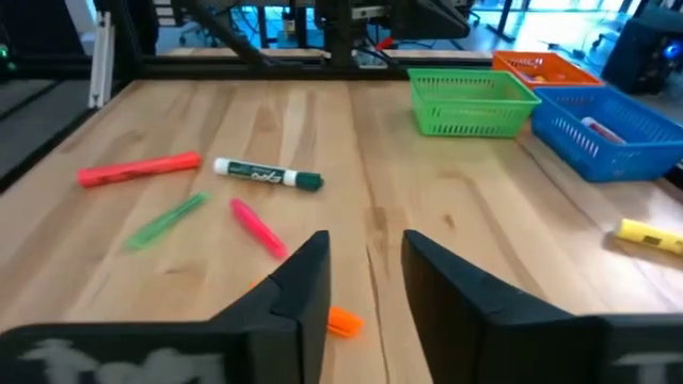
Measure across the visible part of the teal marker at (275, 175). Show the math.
Real span ~ 12.0 cm
Opposite edges: (213, 165), (323, 183)
Apparent span = sqrt((323 - 213)**2 + (183 - 165)**2) = 111 px
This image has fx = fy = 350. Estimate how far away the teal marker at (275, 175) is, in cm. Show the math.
Depth = focal length * real span / apparent span = 350 * 12.0 / 111 = 37.8 cm
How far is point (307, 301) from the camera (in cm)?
6.4
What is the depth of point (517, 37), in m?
3.662
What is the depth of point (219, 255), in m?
0.291
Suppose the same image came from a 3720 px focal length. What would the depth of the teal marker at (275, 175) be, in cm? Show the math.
Depth = focal length * real span / apparent span = 3720 * 12.0 / 111 = 402.2 cm
